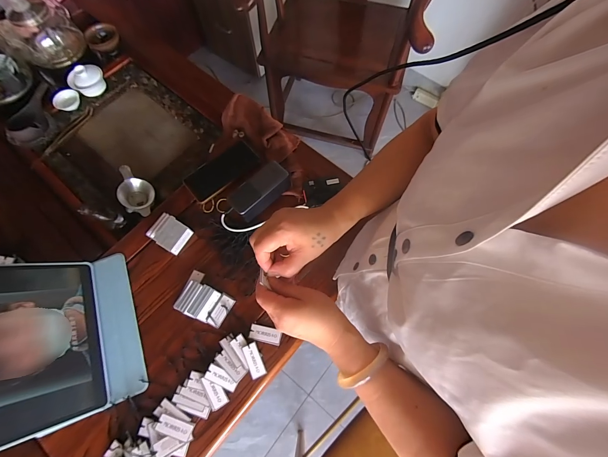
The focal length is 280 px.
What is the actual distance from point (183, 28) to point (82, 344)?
1.78 metres

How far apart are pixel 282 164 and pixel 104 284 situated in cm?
44.0

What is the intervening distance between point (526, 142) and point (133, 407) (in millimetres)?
644

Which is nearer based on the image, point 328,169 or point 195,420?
point 195,420

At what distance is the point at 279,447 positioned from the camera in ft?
3.64

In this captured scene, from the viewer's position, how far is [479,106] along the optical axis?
22.8 centimetres

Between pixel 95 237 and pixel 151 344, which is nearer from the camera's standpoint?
pixel 151 344

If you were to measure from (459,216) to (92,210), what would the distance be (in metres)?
0.65

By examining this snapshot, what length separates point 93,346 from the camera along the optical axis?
51.9cm

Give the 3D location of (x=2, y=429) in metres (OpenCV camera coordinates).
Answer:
(-0.426, 0.284, 0.399)

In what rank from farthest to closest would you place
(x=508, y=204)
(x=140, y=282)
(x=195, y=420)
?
(x=140, y=282), (x=195, y=420), (x=508, y=204)

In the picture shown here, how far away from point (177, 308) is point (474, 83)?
563 millimetres

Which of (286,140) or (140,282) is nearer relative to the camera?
(140,282)

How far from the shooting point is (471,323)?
18.1 centimetres

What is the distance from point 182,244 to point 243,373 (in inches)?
11.02

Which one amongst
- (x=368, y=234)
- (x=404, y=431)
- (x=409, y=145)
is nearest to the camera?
(x=404, y=431)

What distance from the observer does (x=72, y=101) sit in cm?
77.0

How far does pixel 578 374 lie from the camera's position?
0.14 m

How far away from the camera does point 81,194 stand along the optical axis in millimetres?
690

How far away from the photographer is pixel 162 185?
2.284 feet

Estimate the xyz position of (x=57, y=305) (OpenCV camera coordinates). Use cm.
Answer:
(-44.5, 13.8, 51.0)

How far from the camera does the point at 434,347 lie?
203 millimetres

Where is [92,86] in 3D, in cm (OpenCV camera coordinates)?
(-57.3, -38.4, 76.5)
